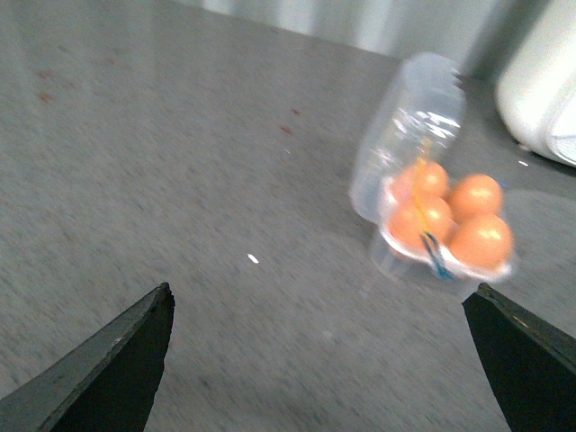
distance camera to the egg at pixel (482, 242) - 9.5 inches
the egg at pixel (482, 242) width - 1.6 inches
